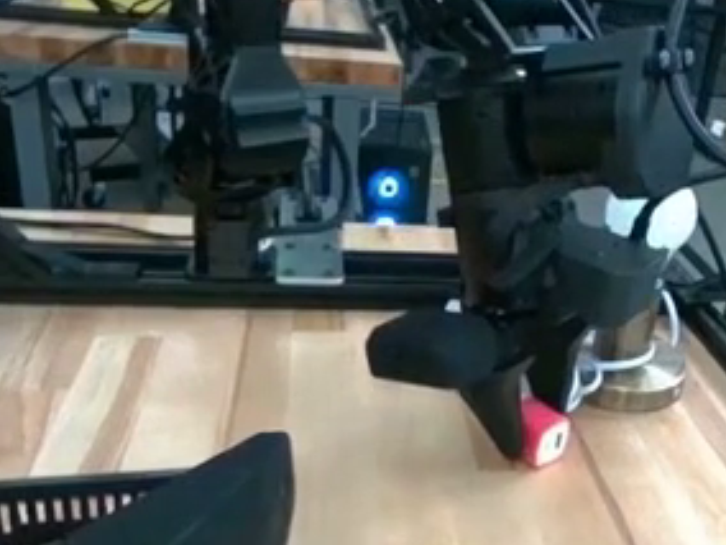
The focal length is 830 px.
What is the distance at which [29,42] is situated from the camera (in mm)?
1654

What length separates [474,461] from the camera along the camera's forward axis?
483mm

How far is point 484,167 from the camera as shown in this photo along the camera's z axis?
0.425 m

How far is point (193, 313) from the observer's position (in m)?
0.645

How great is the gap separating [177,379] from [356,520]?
0.584 ft

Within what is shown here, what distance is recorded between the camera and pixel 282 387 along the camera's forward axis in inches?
21.69

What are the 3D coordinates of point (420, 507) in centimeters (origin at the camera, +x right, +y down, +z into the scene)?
(3.1, 12.6, 44.3)

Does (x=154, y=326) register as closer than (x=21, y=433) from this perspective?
No

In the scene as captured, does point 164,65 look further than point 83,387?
Yes

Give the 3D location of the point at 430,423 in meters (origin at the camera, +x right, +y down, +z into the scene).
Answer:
(0.043, 0.094, 0.517)

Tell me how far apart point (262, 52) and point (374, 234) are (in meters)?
0.263

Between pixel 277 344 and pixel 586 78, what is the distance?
0.314 meters

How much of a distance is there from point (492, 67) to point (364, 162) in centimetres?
193.0

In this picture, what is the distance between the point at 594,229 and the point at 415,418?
0.551ft

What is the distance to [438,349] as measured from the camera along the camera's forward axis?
1.309 feet

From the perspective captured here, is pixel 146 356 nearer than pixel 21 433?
No

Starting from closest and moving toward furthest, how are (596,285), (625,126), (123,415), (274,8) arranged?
(625,126), (596,285), (123,415), (274,8)

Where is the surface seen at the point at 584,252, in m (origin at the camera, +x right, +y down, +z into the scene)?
(0.115, -0.011, 0.426)

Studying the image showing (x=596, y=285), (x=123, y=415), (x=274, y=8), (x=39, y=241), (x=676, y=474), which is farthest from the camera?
(x=39, y=241)

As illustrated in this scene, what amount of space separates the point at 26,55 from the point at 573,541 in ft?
4.993

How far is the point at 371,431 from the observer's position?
0.509 m

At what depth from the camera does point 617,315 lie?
42.4cm

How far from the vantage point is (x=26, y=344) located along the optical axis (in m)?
0.594
